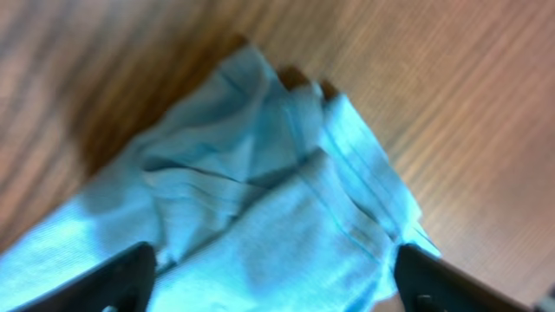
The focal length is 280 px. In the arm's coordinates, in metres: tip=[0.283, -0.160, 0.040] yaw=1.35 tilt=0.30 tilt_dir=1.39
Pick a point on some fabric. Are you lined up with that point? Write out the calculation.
Fabric: pixel (261, 191)
Going straight down, the gripper lands at: (250, 199)
Offset right in the image ≈ 0.006 m
Offset up in the image ≈ 0.002 m
Image right, in the arm's axes = (cos(yaw), sin(yaw)) = (cos(1.35), sin(1.35)) = (0.219, 0.976)
Image up, in the arm's axes = (-sin(yaw), cos(yaw)) = (-0.976, 0.219)
Move = offset right * image right + offset up * image up = 0.006 * (0.219, 0.976) + 0.002 * (-0.976, 0.219) = (-0.001, 0.006) m
Target = tip + move = (0.283, -0.160) + (-0.001, 0.006) = (0.282, -0.154) m
Length of the move = sqrt((-0.001)^2 + 0.006^2) = 0.006 m
Lined up (within 0.02 m)? 0.006 < 0.02, so yes
